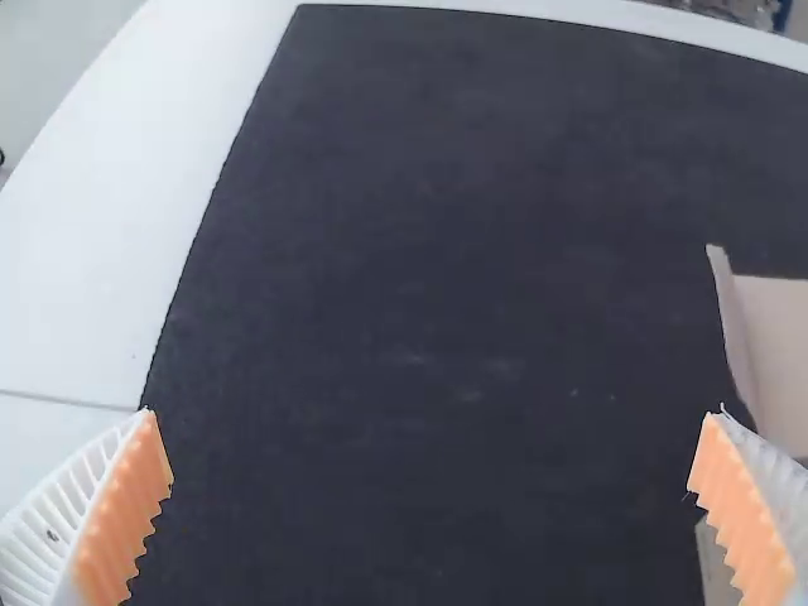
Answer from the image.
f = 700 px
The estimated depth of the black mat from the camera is 48.4 centimeters.
